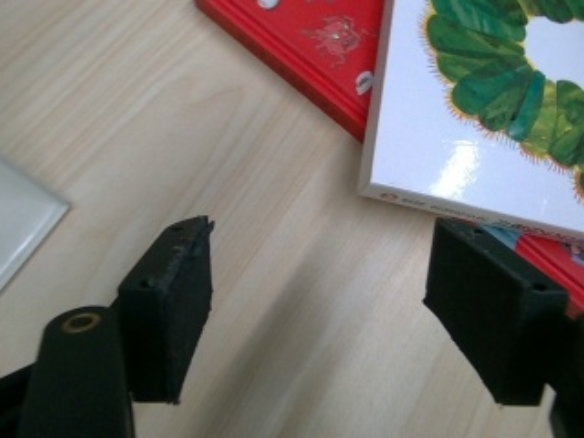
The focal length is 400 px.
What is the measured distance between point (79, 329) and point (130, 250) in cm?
9.0

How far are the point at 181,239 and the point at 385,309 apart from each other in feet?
0.329

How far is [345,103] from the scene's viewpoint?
168 millimetres

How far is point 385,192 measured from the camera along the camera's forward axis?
0.483 ft

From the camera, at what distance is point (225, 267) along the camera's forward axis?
15.4 cm

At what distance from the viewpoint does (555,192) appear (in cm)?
15.2

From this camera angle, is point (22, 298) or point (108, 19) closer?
point (22, 298)

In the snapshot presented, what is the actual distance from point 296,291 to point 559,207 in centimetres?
10.5

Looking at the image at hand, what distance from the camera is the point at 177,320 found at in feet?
0.241

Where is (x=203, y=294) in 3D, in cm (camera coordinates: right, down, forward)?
(-2.1, 1.8, 9.3)

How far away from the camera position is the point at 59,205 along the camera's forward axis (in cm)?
14.9

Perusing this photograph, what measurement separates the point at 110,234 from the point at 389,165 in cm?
10.8

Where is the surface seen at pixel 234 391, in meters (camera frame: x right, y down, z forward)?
(-0.021, 0.062, 0.143)

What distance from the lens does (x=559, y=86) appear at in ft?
0.548

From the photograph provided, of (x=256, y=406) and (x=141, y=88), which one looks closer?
(x=256, y=406)

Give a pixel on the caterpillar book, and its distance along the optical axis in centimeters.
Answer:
(539, 110), 16.2 centimeters

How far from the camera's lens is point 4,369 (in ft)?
0.439

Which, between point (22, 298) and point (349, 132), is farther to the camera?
point (349, 132)
